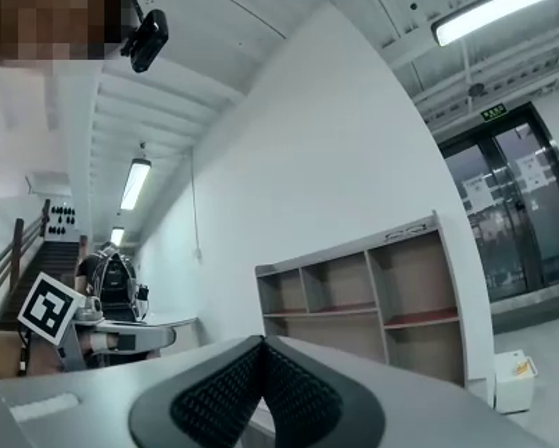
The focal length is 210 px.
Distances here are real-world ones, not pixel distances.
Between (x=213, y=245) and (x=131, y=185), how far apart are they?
1.361m

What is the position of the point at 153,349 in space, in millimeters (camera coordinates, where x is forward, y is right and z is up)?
(217, -161, -161)

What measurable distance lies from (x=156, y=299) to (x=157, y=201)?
1.700 m

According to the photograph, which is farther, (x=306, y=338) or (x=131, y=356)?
(x=306, y=338)

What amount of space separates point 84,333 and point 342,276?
890 mm

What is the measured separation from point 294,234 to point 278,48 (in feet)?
4.630

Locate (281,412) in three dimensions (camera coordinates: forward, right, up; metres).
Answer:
(0.082, 0.002, -0.093)

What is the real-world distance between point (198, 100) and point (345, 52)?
1446 mm

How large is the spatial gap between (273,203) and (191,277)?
4.484 feet

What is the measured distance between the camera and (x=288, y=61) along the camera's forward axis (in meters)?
1.250

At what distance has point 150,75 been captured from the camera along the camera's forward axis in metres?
1.384

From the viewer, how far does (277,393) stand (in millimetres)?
86

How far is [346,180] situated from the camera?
915 mm

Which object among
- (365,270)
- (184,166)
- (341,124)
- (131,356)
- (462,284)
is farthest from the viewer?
(184,166)

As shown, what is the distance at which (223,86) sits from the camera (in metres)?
1.476

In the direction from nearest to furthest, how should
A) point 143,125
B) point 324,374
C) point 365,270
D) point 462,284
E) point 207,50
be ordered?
point 324,374, point 462,284, point 365,270, point 207,50, point 143,125

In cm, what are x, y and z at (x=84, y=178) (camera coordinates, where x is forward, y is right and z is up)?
(208.5, -252.4, 62.6)

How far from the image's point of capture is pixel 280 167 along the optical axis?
1.225 metres

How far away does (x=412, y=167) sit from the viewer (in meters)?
0.719

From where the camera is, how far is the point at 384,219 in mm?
786

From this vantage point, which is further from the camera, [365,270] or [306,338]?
[306,338]

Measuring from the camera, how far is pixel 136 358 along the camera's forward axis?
20.9 cm

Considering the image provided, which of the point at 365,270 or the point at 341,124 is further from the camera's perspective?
the point at 341,124
